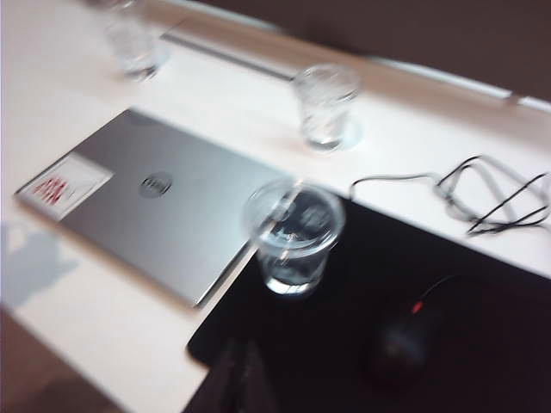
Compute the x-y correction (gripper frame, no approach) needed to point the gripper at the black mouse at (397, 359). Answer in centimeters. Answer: 11.7 right; 24.2 down
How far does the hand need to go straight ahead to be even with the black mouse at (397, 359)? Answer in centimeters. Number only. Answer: 18.5
